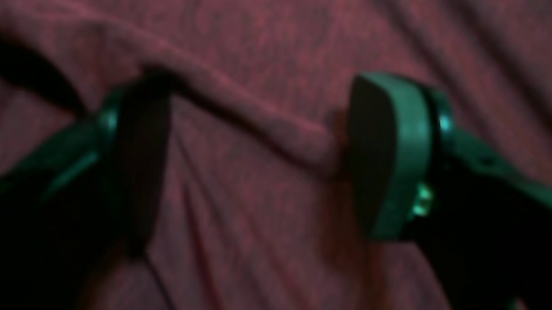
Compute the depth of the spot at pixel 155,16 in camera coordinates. 12.7 centimeters
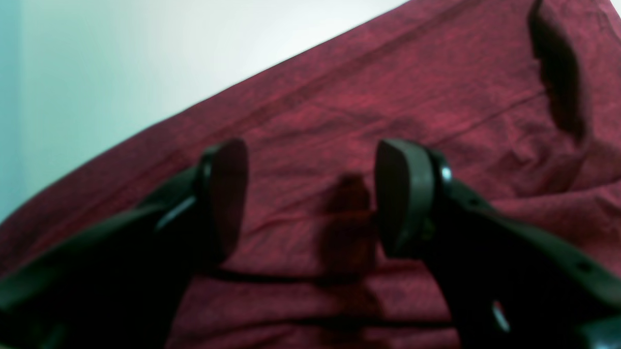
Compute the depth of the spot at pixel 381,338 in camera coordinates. 13.1 centimeters
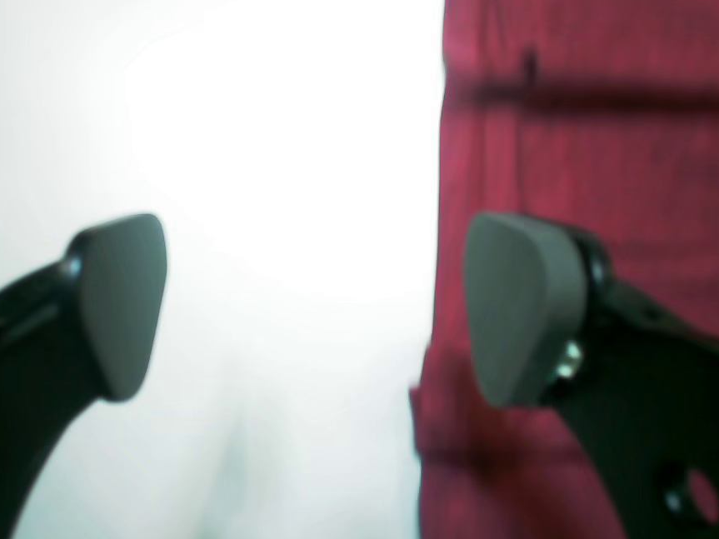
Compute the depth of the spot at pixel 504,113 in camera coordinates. 21.9 centimeters
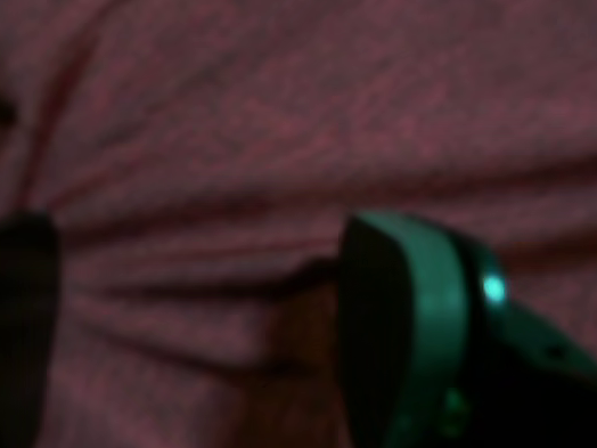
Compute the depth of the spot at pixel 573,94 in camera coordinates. 16.6 centimeters
